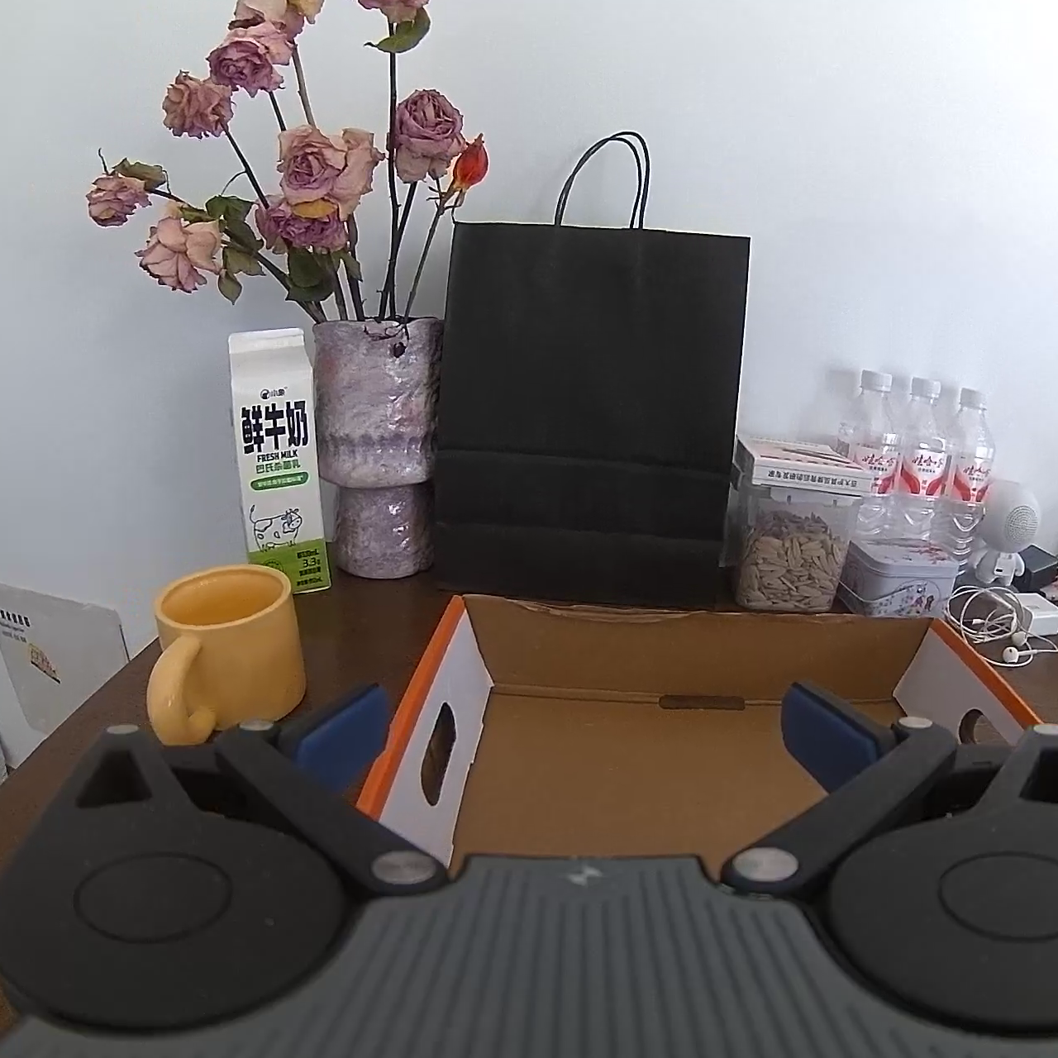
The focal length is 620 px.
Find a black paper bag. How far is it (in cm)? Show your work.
Pixel: (592, 350)
Endpoints: (442, 353), (738, 379)
Span in the image = √((738 - 442)² + (379 - 353)²) = 297 px
Real span ≈ 24.7 cm
Depth = focal length × real span / span in the image = 620 × 24.7 / 297 = 51.6 cm
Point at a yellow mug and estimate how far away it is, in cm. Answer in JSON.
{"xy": [229, 664], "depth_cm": 31.1}
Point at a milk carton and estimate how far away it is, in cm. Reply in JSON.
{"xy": [270, 365], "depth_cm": 45.0}
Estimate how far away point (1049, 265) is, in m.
0.524
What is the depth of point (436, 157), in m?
0.381
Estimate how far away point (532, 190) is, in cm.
54.0
